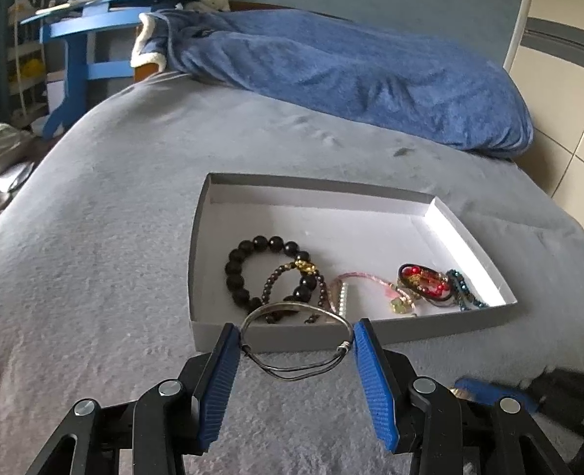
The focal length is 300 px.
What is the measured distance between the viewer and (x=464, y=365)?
206 mm

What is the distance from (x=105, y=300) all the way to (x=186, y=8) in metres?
1.523

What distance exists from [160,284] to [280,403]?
0.128 meters

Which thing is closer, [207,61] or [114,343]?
[114,343]

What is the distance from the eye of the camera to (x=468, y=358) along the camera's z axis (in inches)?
8.33

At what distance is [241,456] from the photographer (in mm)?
134

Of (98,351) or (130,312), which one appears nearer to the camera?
(98,351)

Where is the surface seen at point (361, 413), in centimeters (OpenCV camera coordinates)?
(4.5, 11.3, 16.7)

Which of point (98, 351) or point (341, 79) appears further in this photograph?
point (341, 79)

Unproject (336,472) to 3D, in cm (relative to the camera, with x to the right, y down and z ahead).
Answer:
(2.5, 13.5, 13.3)

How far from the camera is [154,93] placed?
0.559m

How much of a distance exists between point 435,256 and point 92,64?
6.190 ft

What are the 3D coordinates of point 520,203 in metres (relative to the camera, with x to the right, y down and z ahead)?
(0.564, -0.095, 0.584)

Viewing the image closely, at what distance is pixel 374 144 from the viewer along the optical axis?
2.004 feet

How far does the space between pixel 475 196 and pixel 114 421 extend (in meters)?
0.638

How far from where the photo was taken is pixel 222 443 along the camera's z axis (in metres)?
0.139

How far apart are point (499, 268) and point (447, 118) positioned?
27.26 inches

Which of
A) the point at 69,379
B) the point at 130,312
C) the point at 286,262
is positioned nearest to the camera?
the point at 69,379

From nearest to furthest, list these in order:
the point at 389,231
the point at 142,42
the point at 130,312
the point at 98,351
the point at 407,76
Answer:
the point at 98,351, the point at 130,312, the point at 389,231, the point at 142,42, the point at 407,76

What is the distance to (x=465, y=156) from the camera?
77.9 centimetres

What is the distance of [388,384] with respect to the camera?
0.075 metres

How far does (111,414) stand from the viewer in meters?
0.065

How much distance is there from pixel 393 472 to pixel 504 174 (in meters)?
0.937
